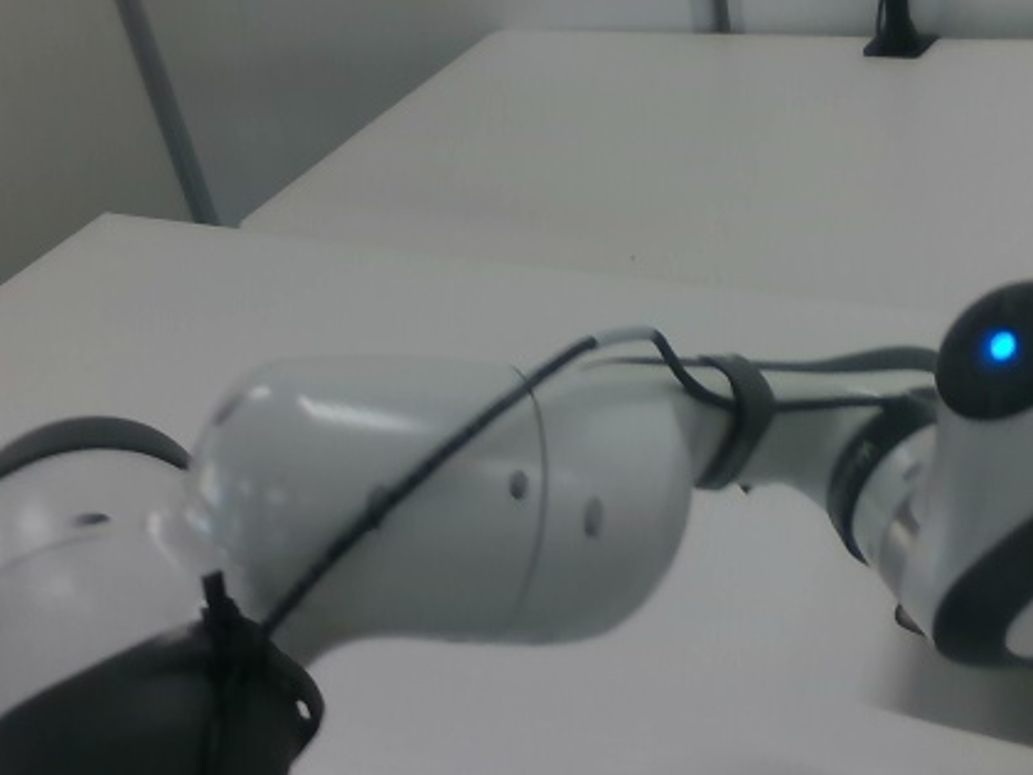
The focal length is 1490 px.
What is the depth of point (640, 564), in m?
0.557
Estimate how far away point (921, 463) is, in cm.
68.8
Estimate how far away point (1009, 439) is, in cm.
61.9
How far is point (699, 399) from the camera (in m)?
0.670
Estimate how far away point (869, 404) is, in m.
0.725
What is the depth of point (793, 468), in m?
0.735
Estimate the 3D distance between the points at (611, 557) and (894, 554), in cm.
19.1
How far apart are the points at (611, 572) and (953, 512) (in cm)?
18.1
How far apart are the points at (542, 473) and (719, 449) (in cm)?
17.8
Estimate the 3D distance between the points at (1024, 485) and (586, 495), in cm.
20.8
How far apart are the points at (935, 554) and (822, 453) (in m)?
0.092
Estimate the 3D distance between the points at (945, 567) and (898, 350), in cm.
13.7
